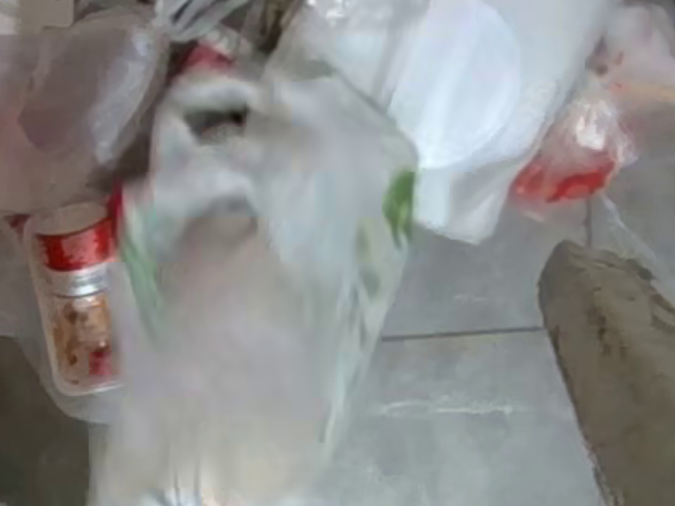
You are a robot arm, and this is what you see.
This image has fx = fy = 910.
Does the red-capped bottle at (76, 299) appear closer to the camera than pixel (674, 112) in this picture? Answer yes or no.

Yes

